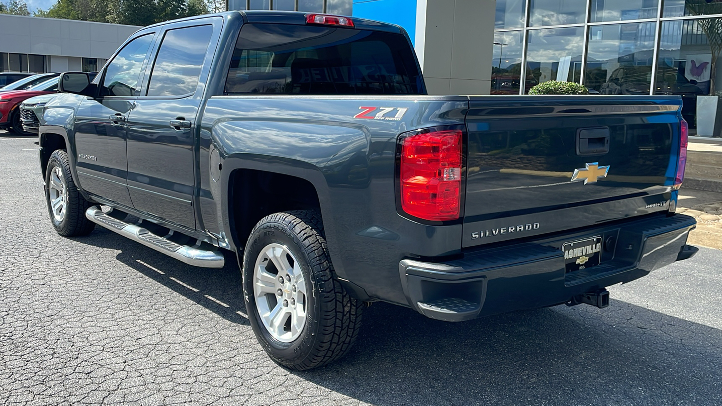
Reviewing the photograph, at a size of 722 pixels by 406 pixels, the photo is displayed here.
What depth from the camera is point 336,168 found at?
3.23 metres

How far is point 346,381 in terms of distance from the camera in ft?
11.7

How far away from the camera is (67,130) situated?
6.01 metres

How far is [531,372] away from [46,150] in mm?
5470

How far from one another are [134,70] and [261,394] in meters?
3.10

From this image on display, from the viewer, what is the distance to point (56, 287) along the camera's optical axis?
195 inches

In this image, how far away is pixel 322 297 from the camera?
3361 mm

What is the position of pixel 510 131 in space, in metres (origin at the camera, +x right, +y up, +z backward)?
(0.71, 0.34, -3.09)

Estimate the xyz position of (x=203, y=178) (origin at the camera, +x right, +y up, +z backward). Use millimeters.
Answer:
(-1019, 158, -4197)

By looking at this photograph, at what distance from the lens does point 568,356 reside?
3944 mm

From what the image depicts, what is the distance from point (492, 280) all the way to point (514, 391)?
843 millimetres

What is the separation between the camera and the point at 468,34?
12826mm

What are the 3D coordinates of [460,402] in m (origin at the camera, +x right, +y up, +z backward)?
(0.50, -1.01, -3.32)

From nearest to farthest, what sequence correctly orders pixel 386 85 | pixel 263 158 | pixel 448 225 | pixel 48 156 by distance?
pixel 448 225 → pixel 263 158 → pixel 386 85 → pixel 48 156

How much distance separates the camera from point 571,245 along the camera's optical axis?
3451mm

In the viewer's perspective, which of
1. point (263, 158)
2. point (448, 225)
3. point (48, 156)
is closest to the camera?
point (448, 225)

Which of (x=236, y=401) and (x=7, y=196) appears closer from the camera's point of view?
(x=236, y=401)

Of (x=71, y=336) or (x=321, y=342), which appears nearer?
(x=321, y=342)

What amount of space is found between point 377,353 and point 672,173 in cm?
207

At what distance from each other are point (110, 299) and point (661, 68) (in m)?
14.1

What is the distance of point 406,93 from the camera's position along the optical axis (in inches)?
202

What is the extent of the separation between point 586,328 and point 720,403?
1097 millimetres

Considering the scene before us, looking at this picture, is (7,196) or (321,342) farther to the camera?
(7,196)
